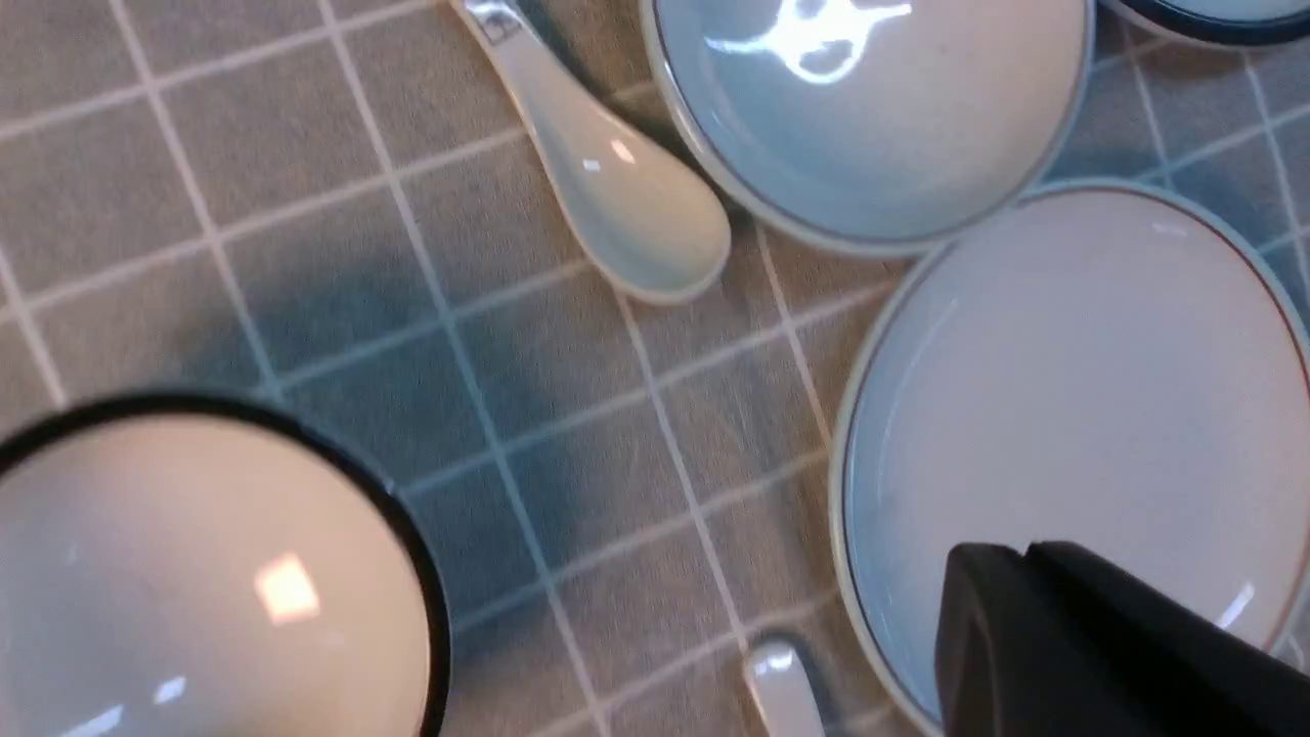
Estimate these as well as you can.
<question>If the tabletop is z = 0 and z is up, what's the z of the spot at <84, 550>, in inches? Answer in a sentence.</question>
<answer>Measured up from the tabletop, the spot at <84, 550> is at 1.1 in.</answer>
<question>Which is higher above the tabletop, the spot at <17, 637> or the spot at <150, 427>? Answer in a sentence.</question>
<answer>The one that's higher is the spot at <150, 427>.</answer>
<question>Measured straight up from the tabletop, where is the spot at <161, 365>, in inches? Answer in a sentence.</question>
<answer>The spot at <161, 365> is 0.0 in above the tabletop.</answer>
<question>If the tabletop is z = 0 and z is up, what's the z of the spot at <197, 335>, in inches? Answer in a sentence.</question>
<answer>Measured up from the tabletop, the spot at <197, 335> is at 0.0 in.</answer>
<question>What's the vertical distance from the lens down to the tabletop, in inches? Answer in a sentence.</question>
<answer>The lens's height over the tabletop is 10.2 in.</answer>
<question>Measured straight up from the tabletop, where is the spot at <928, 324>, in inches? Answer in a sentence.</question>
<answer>Measured up from the tabletop, the spot at <928, 324> is at 0.6 in.</answer>
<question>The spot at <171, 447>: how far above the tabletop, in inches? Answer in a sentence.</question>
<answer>The spot at <171, 447> is 1.8 in above the tabletop.</answer>
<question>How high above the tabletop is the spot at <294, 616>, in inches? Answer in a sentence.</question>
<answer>Measured up from the tabletop, the spot at <294, 616> is at 1.0 in.</answer>
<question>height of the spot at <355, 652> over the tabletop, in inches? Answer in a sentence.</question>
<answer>The spot at <355, 652> is 1.3 in above the tabletop.</answer>
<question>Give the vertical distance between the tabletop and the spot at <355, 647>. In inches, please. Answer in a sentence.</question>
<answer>Relative to the tabletop, the height of the spot at <355, 647> is 1.3 in.</answer>
